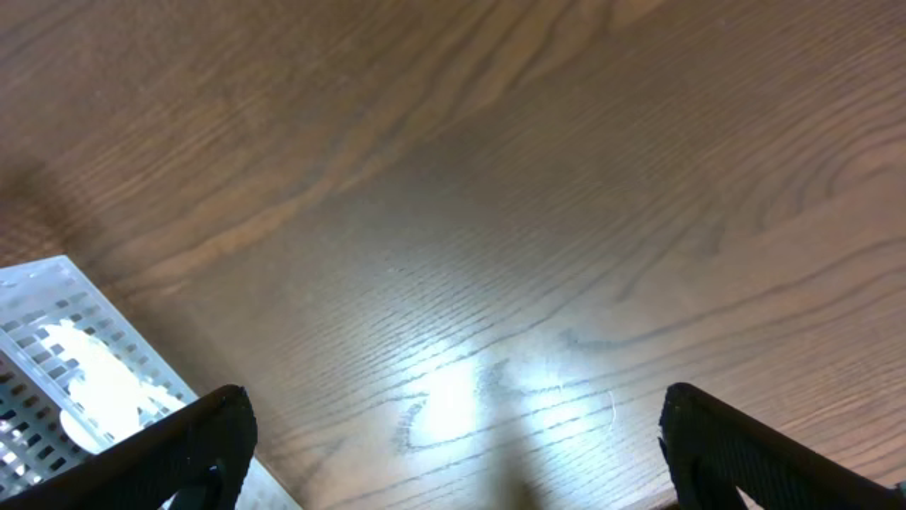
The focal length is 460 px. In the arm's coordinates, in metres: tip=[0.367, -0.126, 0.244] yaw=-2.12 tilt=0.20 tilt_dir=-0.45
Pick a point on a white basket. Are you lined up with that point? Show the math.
White basket: at (48, 295)
Where the gripper would land: (457, 220)
Error right in the image ~ -0.294 m
Error up in the image ~ -0.052 m
Image right, in the arm's axes = (cos(yaw), sin(yaw)) = (cos(-2.12), sin(-2.12)) = (-0.522, -0.853)
Image up, in the arm's axes = (-sin(yaw), cos(yaw)) = (0.853, -0.522)
Move = error right * image right + error up * image up = -0.294 * (-0.522, -0.853) + (-0.052) * (0.853, -0.522) = (0.109, 0.278) m
New position = tip + move = (0.367, -0.126) + (0.109, 0.278) = (0.476, 0.152) m
Distance to move = sqrt(0.109**2 + 0.278**2) = 0.299 m
Lined up (within 0.02 m)? 0.299 >= 0.02, so no
